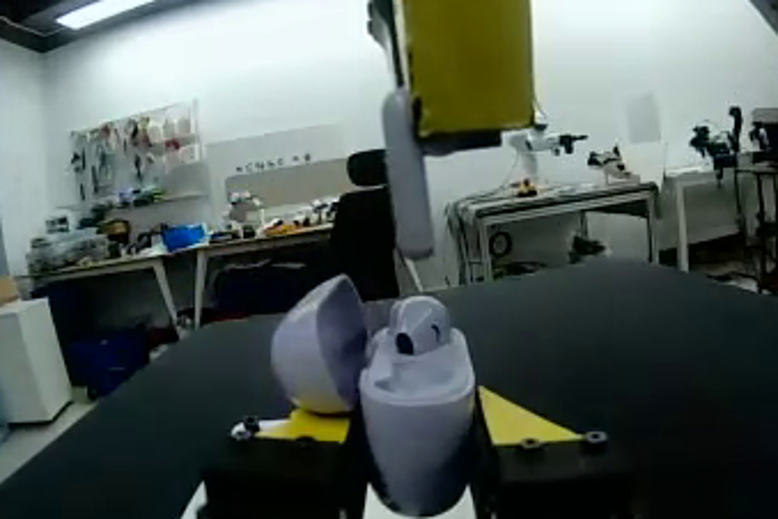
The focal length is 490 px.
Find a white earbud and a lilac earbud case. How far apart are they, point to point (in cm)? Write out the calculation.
White earbud: pixel (409, 177), depth ≈ 8.6 cm
Lilac earbud case: pixel (416, 425), depth ≈ 8.6 cm
Offset across the image ≈ 4.7 cm
Depth offset = 8.6 - 8.6 = 0.0 cm
Straight-line distance = √(offset across the image² + depth offset²) = √(4.7² + 0.0²) = 4.7 cm
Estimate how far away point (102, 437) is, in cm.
30.8
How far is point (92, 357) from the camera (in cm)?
217.3
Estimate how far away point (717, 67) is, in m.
3.22
